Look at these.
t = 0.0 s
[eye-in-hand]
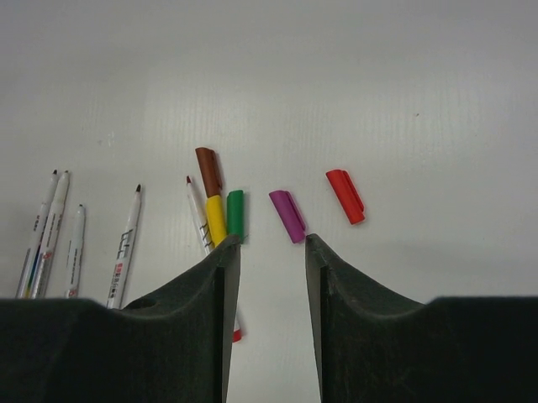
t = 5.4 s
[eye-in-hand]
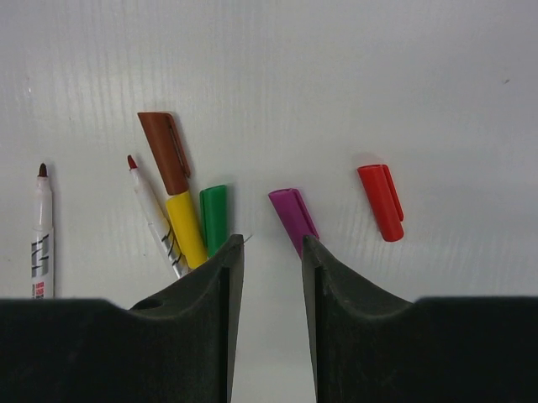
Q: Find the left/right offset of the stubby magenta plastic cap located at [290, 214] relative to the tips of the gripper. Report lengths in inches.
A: right by 0.4 inches
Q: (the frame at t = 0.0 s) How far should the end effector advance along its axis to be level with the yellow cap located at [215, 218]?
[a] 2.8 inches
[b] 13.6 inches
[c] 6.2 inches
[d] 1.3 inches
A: [a]
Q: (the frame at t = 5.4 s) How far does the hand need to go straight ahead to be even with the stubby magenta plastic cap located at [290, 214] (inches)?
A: 0.7 inches
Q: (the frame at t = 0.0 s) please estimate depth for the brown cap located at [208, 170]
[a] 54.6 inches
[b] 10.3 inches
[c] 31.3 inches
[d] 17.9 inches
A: [b]
